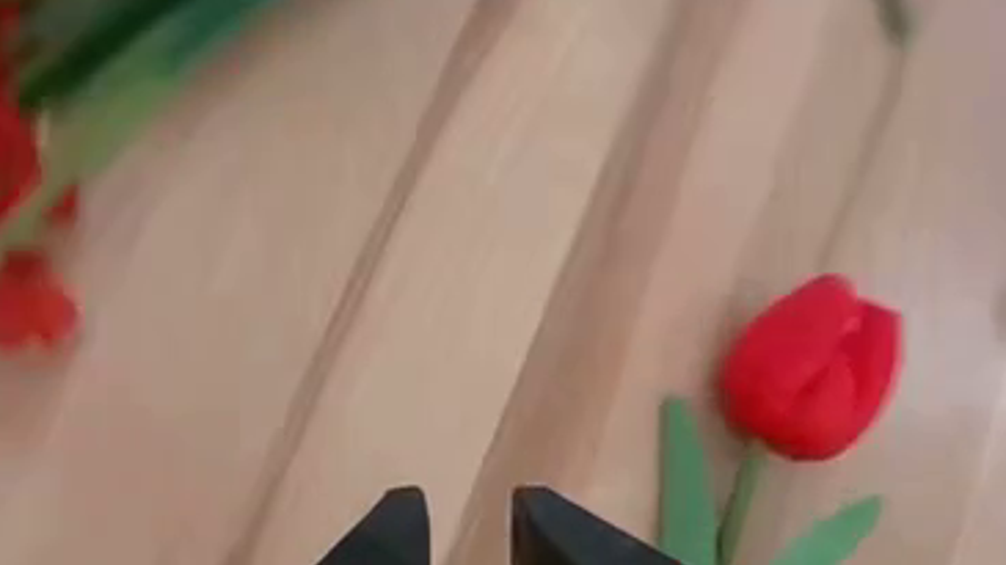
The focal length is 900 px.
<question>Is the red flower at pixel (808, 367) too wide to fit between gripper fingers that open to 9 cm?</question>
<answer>Nope.</answer>
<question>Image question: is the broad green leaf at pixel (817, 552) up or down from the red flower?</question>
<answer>down</answer>
